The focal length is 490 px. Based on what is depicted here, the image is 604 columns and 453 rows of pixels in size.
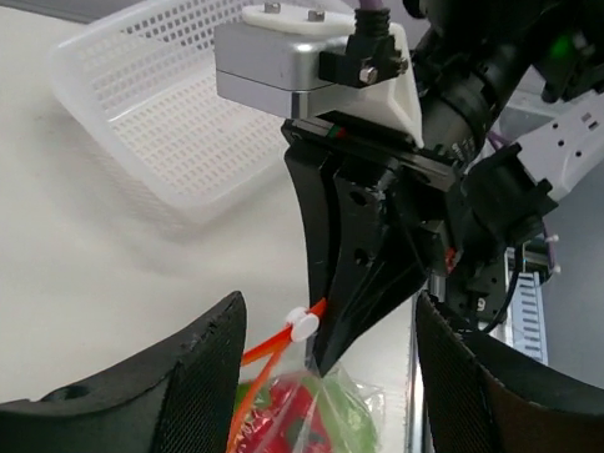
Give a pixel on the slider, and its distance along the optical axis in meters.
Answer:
[302,326], 0.217 meters

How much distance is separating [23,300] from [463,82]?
1.487 ft

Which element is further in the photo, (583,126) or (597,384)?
(597,384)

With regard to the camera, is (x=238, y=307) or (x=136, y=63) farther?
(x=136, y=63)

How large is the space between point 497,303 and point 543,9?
381 mm

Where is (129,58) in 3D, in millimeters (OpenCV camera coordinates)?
(-203, -199, 591)

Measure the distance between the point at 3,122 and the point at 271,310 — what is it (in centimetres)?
38.4

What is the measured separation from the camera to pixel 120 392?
3.09 inches

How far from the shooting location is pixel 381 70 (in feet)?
0.469

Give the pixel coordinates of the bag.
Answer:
(295, 448)

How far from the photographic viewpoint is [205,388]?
10.3 cm

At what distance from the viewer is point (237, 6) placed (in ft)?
2.159

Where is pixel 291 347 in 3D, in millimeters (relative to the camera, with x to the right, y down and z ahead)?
(-5, 56, 226)

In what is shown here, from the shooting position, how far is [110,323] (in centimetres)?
47.8

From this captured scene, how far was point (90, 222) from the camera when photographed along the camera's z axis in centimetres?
53.3

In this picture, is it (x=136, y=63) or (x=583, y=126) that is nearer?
(x=583, y=126)

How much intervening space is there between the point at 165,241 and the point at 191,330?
43.2 cm

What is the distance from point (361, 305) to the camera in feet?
0.730

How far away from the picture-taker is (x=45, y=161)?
1.855 ft
